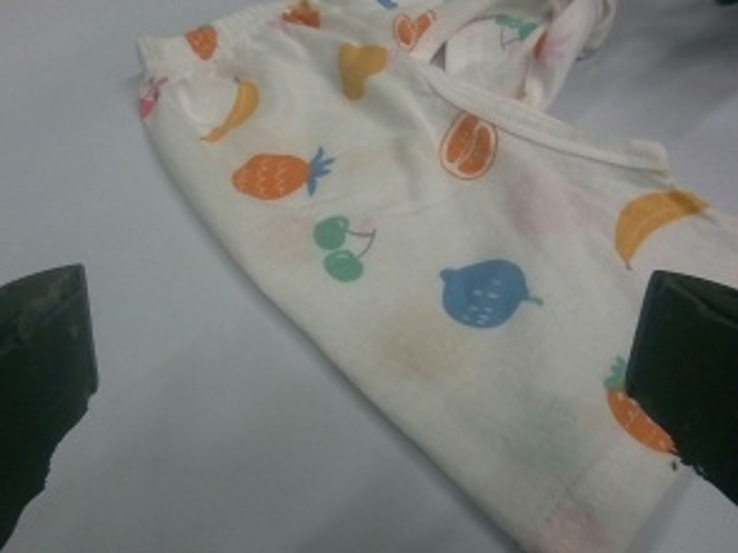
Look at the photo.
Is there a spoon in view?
No, there is no spoon in view.
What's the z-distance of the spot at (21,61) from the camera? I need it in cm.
27.0cm
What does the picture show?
A white garment with a colorful fruit print lies on a pale surface, with two dark gripper fingers at the sides of the view.
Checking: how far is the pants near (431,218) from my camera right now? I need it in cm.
21.0cm
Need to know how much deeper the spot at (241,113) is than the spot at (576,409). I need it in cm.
7.6cm
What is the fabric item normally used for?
It is normally worn as clothing.
